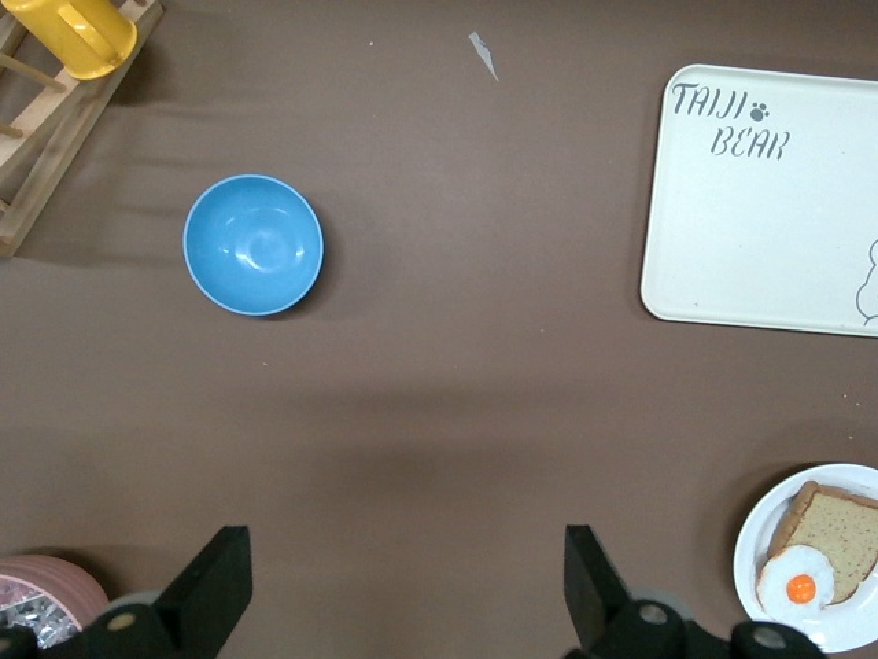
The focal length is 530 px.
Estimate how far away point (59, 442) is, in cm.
57.9
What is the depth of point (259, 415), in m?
0.579
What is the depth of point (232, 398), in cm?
57.7
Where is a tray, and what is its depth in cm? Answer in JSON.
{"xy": [763, 229], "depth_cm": 56.6}
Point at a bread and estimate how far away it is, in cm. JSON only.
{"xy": [833, 521], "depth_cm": 55.8}
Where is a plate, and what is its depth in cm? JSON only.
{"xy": [845, 625], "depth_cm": 59.0}
